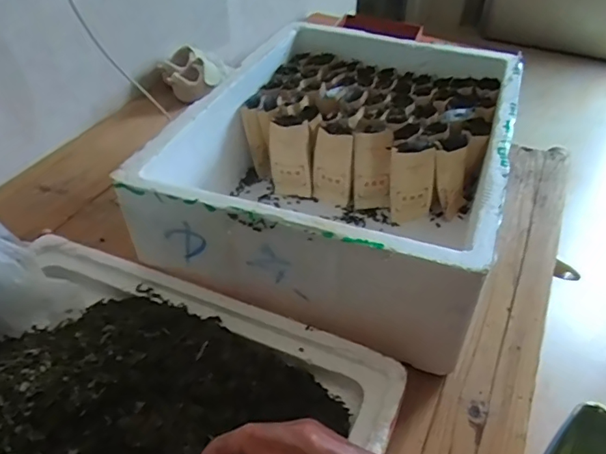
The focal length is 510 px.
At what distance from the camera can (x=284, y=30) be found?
0.76 meters

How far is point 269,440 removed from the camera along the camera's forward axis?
13.81 inches

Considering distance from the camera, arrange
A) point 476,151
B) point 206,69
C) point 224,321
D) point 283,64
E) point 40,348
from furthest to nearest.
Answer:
point 206,69 → point 283,64 → point 476,151 → point 224,321 → point 40,348

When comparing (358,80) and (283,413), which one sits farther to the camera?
(358,80)

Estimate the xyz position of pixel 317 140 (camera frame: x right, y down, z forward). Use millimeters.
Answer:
(19, -109, 641)

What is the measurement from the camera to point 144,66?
3.049 feet

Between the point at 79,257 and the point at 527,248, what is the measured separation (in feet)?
1.82

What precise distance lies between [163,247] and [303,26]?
430mm

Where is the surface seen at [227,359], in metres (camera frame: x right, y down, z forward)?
(-0.067, 0.119, 0.462)

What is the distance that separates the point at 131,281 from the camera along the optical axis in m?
0.57

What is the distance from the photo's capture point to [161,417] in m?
0.43

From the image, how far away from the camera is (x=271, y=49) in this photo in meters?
0.73

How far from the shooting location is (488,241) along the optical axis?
432mm

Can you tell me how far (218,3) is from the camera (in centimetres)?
121.1

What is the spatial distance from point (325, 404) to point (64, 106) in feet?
2.05

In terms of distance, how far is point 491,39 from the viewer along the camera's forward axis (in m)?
2.52

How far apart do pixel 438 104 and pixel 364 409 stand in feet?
1.39

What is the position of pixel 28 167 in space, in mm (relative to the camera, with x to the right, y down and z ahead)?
(-400, -88, 781)

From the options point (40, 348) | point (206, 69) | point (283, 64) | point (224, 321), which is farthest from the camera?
point (206, 69)

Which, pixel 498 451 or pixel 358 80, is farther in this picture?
pixel 358 80

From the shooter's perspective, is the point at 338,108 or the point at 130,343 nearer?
the point at 130,343

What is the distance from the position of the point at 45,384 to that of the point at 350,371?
25.4 cm

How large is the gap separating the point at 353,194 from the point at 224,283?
22.1cm
